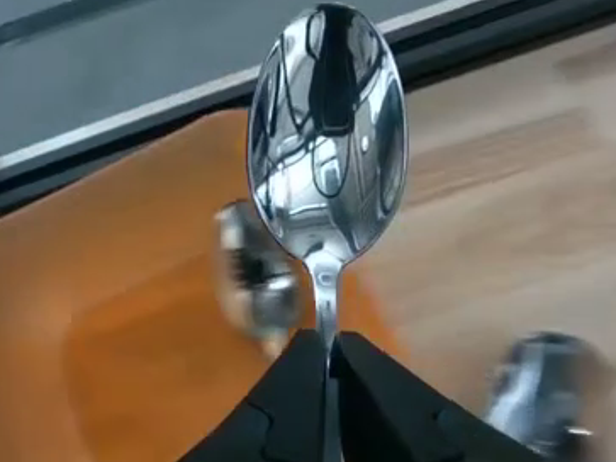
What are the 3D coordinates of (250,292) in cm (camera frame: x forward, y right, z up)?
(19.4, -2.1, -2.2)

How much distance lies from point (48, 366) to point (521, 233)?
194 millimetres

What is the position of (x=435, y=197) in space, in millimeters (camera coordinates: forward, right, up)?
(226, 51, 13)

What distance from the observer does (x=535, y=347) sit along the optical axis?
18.7cm

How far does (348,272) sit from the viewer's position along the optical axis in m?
0.219

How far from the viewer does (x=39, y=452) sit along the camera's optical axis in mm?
190

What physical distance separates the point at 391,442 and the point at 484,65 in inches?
8.40

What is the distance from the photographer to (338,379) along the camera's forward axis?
0.298 feet

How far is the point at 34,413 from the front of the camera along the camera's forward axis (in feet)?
0.644

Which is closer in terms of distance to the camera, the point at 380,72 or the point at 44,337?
the point at 380,72

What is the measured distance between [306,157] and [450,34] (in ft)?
0.515

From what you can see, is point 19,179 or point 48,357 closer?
point 48,357

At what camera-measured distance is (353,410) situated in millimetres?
84

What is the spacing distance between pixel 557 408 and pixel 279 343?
0.308ft

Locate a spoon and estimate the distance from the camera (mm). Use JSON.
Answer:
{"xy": [326, 136], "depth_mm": 112}

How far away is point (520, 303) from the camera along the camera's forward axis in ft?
0.677

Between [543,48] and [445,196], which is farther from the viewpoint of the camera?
[543,48]

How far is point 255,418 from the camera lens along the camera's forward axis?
68 millimetres
